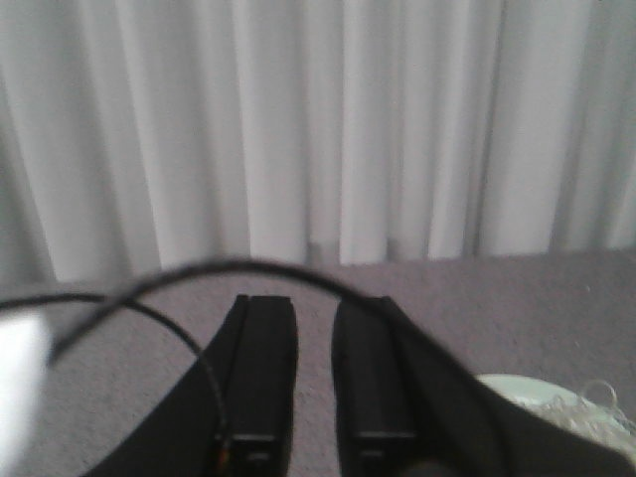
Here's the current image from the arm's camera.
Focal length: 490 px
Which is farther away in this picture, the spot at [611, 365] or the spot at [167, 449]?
the spot at [611, 365]
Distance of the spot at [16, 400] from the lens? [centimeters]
51.0 centimetres
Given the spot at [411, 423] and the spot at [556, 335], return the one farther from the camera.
the spot at [556, 335]
